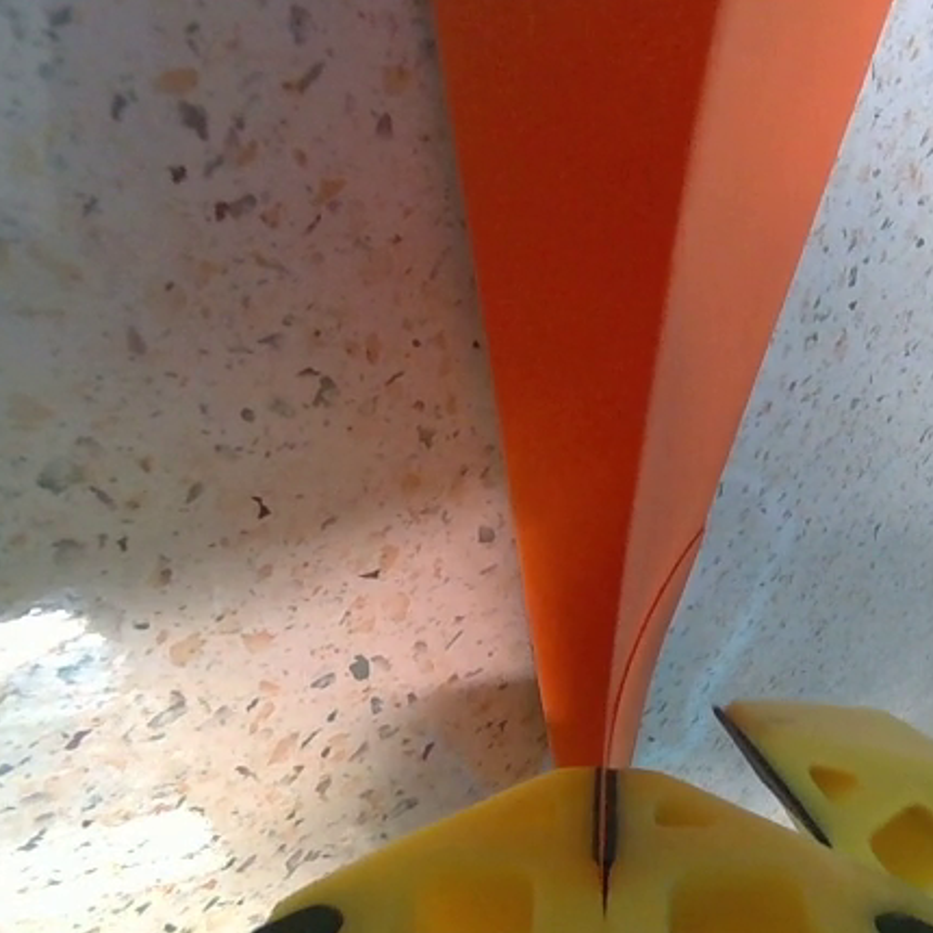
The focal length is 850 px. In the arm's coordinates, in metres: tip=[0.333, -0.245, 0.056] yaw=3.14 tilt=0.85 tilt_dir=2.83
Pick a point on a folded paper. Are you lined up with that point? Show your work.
Folded paper: pixel (595, 311)
Where the gripper would land if lowered straight down: (369, 607)
Gap right in the image ≈ 0.031 m
Gap up in the image ≈ 0.039 m
Image right, in the arm's axes = (cos(yaw), sin(yaw)) = (cos(3.14), sin(3.14)) = (-1.000, 0.002)
Image up, in the arm's axes = (-sin(yaw), cos(yaw)) = (-0.002, -1.000)
Move = gap right · image right + gap up · image up = 0.031 · (-1.000, 0.002) + 0.039 · (-0.002, -1.000) = (-0.031, -0.039) m
Goal = tip + move = (0.333, -0.245) + (-0.031, -0.039) = (0.302, -0.284) m
Length of the move = √((-0.031)² + (-0.039)²) = 0.050 m
Lined up (within 0.02 m)? 0.050 ≥ 0.02, so no
